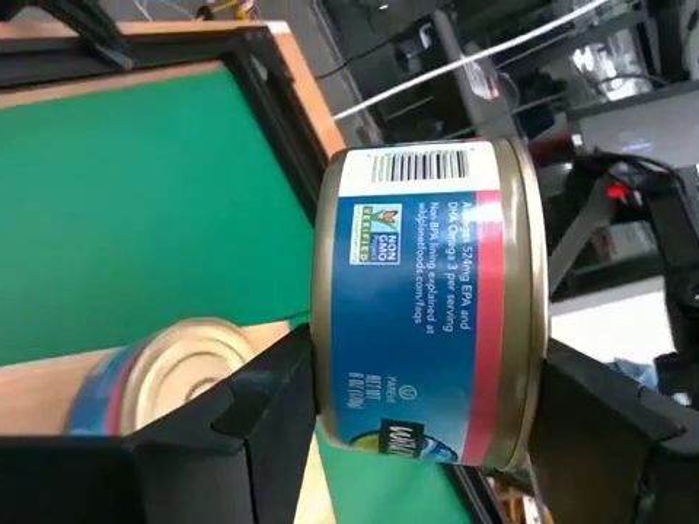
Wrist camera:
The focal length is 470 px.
Robot: what's my move to the held tin near (427, 299) in my own frame, on all axes? Measure in mm.
Answer:
right by 1mm, up by 20mm, back by 16mm
